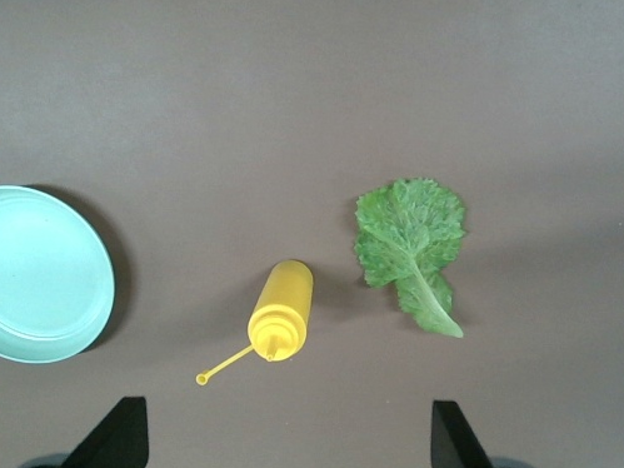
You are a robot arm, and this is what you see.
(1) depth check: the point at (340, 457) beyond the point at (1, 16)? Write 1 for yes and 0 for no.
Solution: 1
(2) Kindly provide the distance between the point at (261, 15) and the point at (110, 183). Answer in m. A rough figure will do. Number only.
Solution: 0.23
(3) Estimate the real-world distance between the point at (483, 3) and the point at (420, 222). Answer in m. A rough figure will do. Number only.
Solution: 0.22
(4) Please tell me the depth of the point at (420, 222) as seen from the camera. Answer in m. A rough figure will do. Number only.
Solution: 0.49
